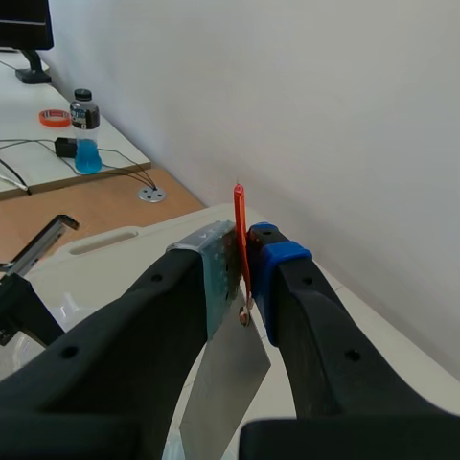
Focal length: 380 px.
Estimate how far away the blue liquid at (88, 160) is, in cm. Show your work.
Physical span ≈ 9.4 cm
Edges: (88, 139), (88, 173)
Apparent span = 173 - 139 = 34 px
Distance = focal length · physical span / apparent span = 380 · 9.4 / 34 = 105.1 cm
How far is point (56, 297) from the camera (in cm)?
47.1
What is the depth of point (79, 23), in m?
1.224
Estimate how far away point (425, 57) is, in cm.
54.7
